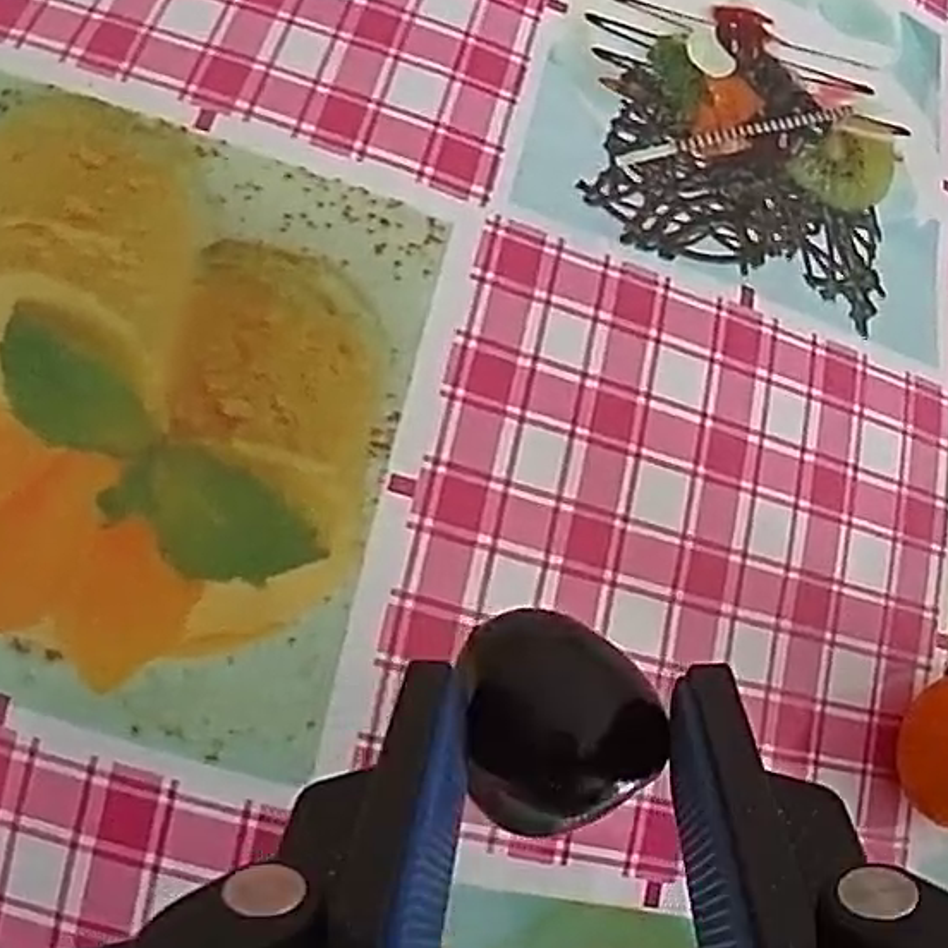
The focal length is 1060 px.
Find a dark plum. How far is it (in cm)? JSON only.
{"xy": [560, 744], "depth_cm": 11.6}
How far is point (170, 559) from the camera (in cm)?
17.5
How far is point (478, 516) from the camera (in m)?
0.199
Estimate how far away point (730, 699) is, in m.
0.108
